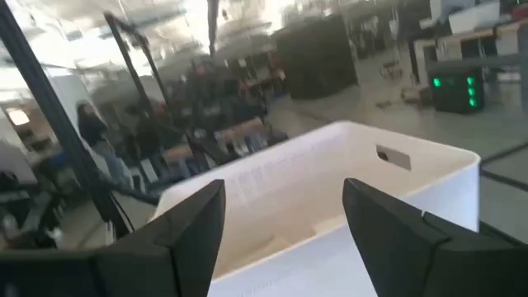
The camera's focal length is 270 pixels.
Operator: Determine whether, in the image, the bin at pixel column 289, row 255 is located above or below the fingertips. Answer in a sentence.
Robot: In the image, the bin at pixel column 289, row 255 is below the fingertips.
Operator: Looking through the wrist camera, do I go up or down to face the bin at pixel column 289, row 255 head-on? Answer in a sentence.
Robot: Going by the hand-eye camera, the hand must shift toward the bin down.
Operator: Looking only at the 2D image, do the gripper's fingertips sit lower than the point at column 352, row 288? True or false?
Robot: False.
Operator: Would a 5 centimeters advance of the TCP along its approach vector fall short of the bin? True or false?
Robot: true
